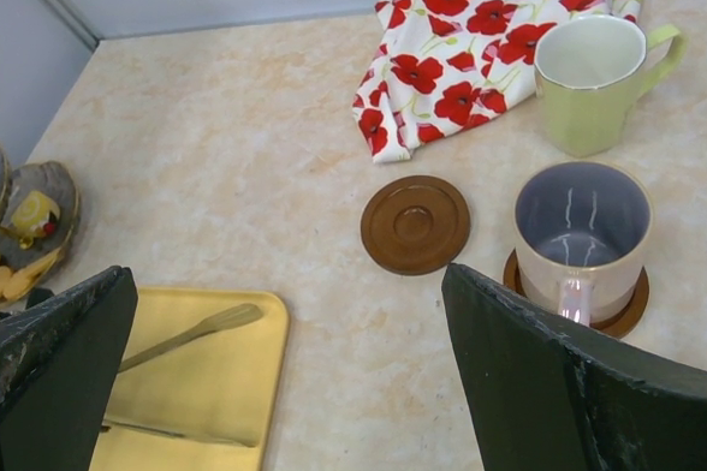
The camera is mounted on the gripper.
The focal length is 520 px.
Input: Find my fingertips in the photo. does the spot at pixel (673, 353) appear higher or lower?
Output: lower
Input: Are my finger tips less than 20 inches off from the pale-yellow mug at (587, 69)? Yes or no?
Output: yes
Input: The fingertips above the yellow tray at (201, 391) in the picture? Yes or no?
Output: yes
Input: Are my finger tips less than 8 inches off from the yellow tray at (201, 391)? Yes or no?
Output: no
